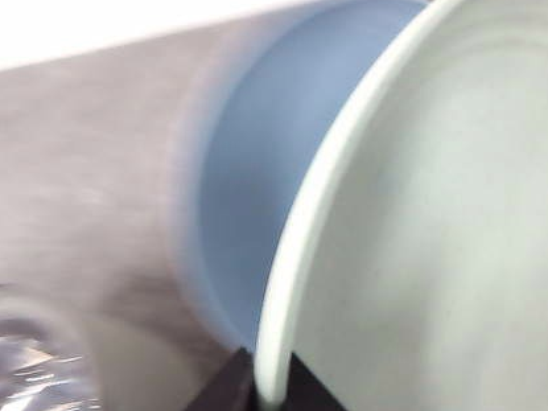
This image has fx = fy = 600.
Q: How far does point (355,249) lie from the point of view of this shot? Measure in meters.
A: 0.138 m
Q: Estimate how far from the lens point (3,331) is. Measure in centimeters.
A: 37.0 cm
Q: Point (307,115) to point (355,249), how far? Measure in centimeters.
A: 17.3 cm
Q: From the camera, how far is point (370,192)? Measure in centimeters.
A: 13.8 cm
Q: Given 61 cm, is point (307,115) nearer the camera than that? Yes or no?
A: yes
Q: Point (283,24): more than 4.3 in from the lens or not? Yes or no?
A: yes
